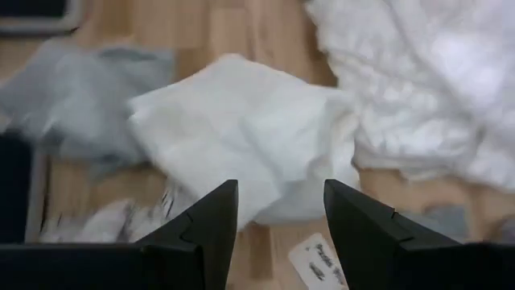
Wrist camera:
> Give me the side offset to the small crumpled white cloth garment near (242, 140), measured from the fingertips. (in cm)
left 2.5
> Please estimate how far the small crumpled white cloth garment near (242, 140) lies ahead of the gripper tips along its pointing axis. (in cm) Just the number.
11.5
